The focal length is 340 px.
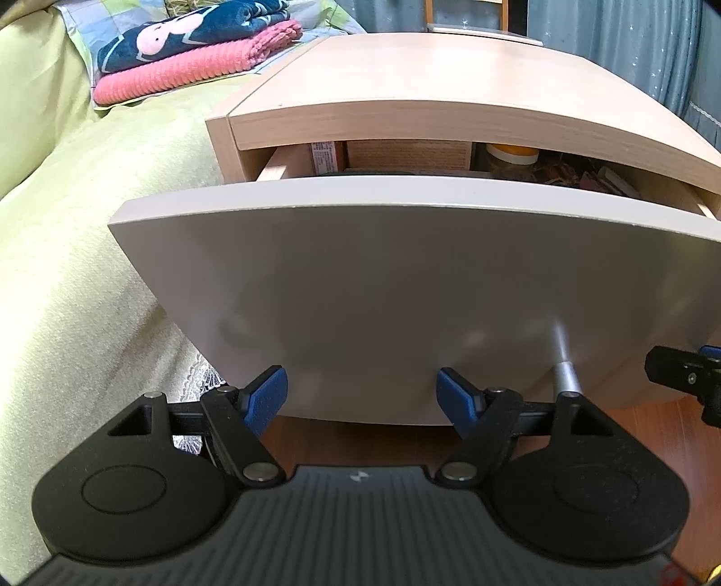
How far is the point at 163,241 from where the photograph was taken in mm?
116

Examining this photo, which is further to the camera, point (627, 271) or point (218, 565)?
point (627, 271)

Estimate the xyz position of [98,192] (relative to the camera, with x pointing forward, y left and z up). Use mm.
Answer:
(276, 293, 122)

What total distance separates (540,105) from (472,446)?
6.81 inches

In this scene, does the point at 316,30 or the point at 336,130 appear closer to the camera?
the point at 336,130

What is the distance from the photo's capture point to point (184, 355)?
37.0 centimetres

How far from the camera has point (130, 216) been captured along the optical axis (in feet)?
0.363

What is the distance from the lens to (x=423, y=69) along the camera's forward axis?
0.617ft

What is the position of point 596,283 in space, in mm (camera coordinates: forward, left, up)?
(105, -87, 7)

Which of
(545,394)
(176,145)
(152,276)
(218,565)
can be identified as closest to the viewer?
(218,565)

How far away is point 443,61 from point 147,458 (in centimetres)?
28.7

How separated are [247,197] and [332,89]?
0.109m

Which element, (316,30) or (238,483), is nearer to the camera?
(238,483)

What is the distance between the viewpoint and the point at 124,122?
41.2cm

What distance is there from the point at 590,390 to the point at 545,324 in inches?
3.39

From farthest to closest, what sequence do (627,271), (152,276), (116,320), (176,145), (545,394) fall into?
(176,145) > (116,320) > (545,394) > (152,276) > (627,271)

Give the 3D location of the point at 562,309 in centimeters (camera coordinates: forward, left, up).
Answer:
(11.8, -7.8, -0.3)

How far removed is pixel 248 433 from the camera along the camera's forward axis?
77mm

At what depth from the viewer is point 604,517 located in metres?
0.041

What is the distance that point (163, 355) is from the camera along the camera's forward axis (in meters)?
0.329

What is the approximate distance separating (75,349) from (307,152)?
246 millimetres

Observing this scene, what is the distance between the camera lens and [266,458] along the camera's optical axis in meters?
0.067

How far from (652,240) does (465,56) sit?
23.3 cm
